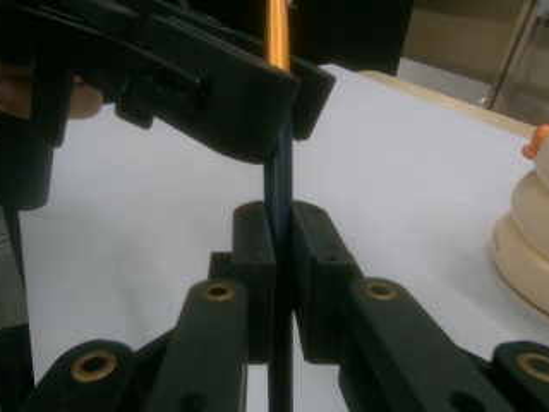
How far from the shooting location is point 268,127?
95 mm

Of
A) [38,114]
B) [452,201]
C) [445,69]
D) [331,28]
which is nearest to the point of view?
[38,114]

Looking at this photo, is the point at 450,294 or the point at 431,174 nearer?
the point at 450,294

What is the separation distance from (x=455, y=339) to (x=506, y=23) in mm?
1501

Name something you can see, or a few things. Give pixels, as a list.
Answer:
- dark handle [277, 172]

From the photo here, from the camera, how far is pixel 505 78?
1401 millimetres

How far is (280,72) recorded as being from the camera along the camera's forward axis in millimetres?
89

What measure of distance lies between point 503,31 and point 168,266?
1549 millimetres

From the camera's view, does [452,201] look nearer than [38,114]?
No

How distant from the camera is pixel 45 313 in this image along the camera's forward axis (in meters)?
0.211

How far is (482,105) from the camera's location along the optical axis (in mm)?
1463

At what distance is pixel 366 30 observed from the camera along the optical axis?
1.119 m

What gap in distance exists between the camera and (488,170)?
0.370 m

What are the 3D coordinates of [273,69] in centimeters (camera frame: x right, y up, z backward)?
(0.0, 3.3, -8.9)

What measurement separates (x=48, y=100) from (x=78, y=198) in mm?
216

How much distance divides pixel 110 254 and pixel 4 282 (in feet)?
3.366

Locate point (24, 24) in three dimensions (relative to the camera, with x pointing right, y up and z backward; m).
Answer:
(-0.060, 0.044, -0.085)

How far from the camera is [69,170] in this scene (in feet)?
1.117
